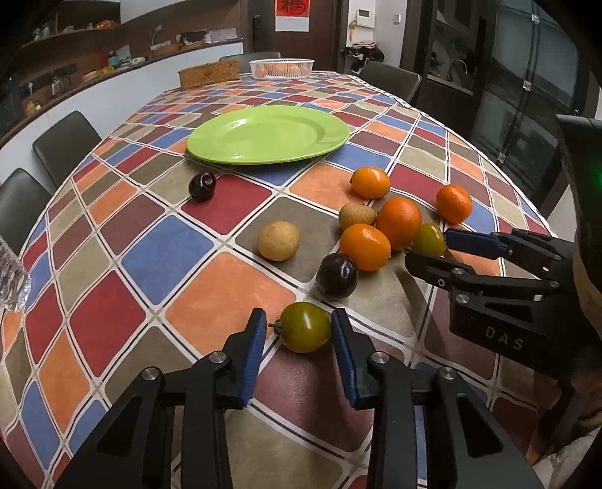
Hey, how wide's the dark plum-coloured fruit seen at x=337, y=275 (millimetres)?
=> 24mm.
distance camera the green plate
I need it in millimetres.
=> 294mm.
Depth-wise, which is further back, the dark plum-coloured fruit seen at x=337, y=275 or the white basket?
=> The white basket.
